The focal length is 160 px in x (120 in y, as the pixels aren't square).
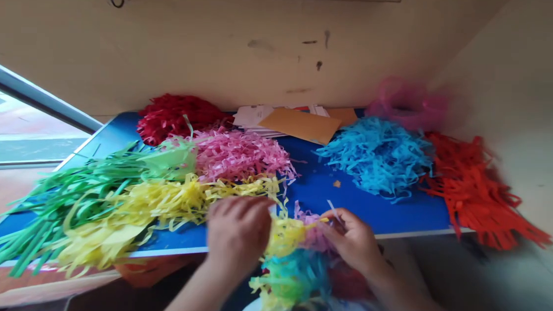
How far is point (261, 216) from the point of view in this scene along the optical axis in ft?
0.754

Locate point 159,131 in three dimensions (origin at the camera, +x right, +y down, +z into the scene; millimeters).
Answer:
(-341, -99, 496)

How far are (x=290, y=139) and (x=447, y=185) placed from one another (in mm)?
465

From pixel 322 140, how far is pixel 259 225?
1.199 ft

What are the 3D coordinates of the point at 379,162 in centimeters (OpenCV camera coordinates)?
(27.0, 2.5, 38.4)

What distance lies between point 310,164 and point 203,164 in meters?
0.299

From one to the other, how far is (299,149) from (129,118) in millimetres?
655

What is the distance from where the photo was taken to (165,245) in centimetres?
37.3

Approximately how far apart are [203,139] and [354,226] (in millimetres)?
448

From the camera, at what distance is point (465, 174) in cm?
35.0

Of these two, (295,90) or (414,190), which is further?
(295,90)

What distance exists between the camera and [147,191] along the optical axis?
381mm

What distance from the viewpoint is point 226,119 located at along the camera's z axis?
0.596 m

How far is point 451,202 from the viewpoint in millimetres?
359

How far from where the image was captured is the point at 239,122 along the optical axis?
1.880 feet

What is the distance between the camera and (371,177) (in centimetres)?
38.5

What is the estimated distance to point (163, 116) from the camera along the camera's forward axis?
1.628ft

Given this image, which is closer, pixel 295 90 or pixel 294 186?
pixel 294 186

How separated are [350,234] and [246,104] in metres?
0.647

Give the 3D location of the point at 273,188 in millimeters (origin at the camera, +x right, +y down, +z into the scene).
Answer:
(-7, 115, 432)
